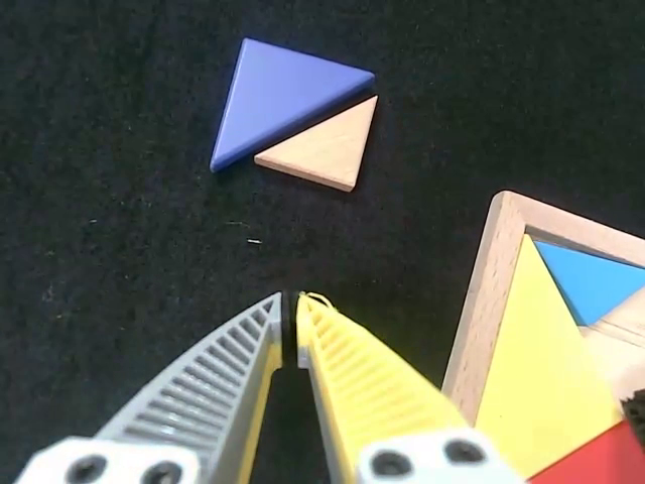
Prompt: Give an estimate of the distance between the point at (94, 228) and the tan triangle at (323, 146). (Unit: metres) Round it. Answer in a sentence.
Response: My estimate is 0.08 m.

Prompt: Give an estimate of the distance between the purple triangle at (277, 96) and the point at (25, 19). (Unit: metres) Round it. Answer in a sentence.
Response: My estimate is 0.09 m.

Prompt: Give an estimate of the distance between the point at (368, 120) and the point at (286, 285). (Unit: metres) Round it. Answer in a sentence.
Response: My estimate is 0.07 m.

Prompt: Give an estimate of the distance between the point at (263, 81) and the point at (488, 223). (Unit: metres) Round it. Answer in a sentence.
Response: My estimate is 0.10 m.

Prompt: In this image, is the point at (263, 81) over 0.3 m away from the camera? Reply YES or NO.
Response: NO.

Prompt: Looking at this photo, what's the depth of the tan triangle at (323, 146), in metres? Round it. Tell me briefly.
Response: 0.16 m, roughly.

Prompt: Give the depth of the purple triangle at (277, 96) relative to the camera. (Unit: metres) Round it. Tell me briefly.
Response: Roughly 0.16 m from the viewpoint.

Prompt: What is the depth value of the point at (368, 120), in metres? Round it. Tell me briefly.
Response: Maybe 0.16 m.

